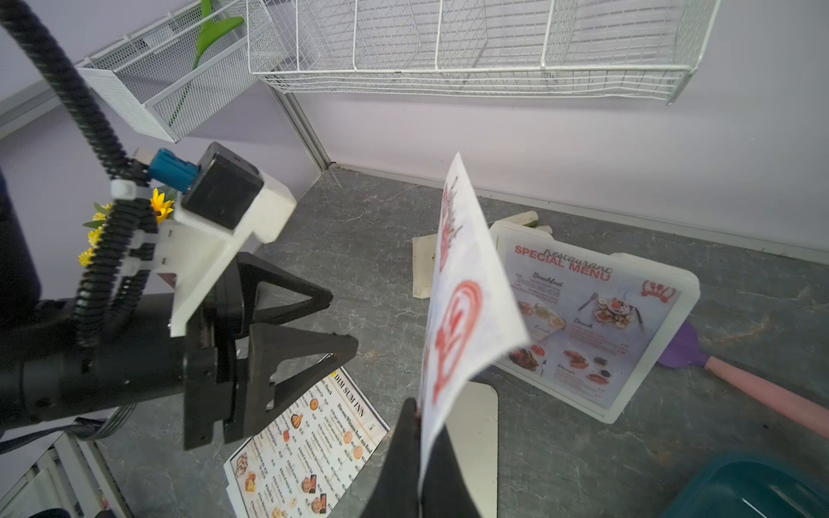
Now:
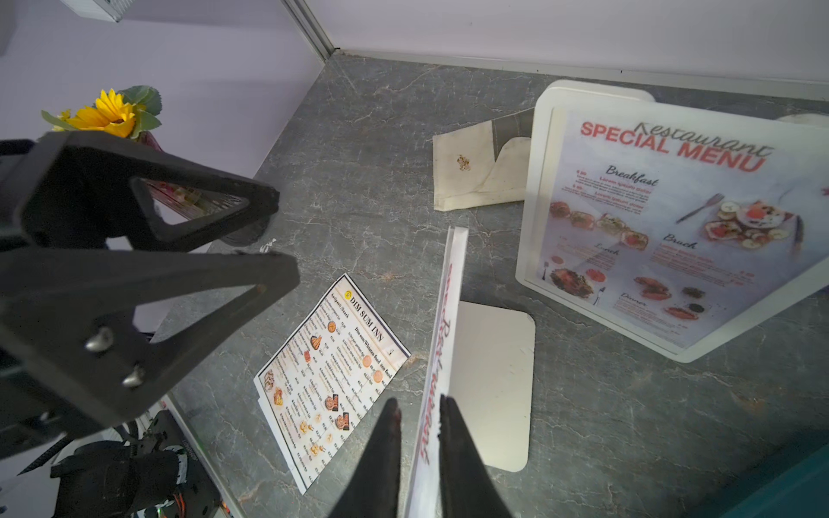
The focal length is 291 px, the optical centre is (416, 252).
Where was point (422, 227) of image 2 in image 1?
[402, 311]
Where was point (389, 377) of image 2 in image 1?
[369, 452]
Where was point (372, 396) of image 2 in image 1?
[351, 474]
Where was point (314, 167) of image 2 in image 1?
[307, 256]
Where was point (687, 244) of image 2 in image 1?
[587, 325]
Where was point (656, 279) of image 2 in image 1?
[576, 351]
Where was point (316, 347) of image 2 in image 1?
[297, 426]
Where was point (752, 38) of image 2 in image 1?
[623, 193]
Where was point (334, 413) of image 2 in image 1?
[311, 495]
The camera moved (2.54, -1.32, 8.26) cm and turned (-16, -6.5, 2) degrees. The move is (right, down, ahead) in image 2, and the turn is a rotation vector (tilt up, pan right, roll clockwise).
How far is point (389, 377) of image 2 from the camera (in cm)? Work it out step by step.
In image 1: (369, 452)
Lens distortion: small, but non-square pixels can throw off triangulation
Depth ≈ 36.3 cm
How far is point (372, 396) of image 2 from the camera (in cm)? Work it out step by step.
In image 1: (351, 474)
Lens distortion: small, but non-square pixels can throw off triangulation
Depth ≈ 36.3 cm
